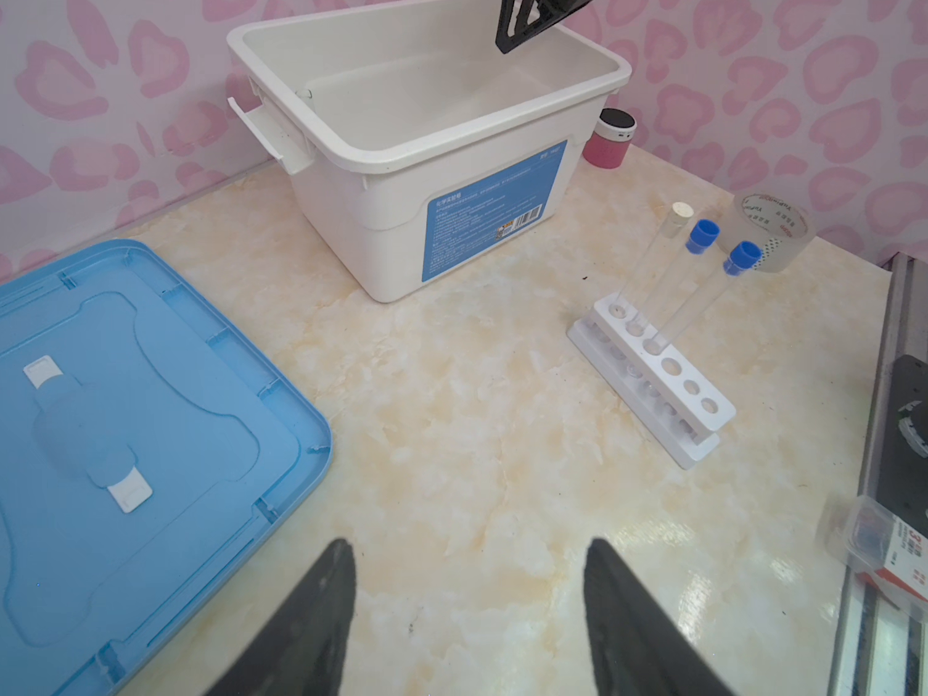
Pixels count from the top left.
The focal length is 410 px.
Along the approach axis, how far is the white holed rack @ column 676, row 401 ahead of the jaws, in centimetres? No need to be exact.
21 centimetres

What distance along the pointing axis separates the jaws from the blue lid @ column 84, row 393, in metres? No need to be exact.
0.22 metres

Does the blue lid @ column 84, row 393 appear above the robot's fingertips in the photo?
Yes

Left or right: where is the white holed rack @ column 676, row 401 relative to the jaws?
Right

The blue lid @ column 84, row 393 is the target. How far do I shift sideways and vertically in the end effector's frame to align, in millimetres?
Left by 303 millimetres; down by 108 millimetres

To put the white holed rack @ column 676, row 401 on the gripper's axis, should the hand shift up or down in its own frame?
Down

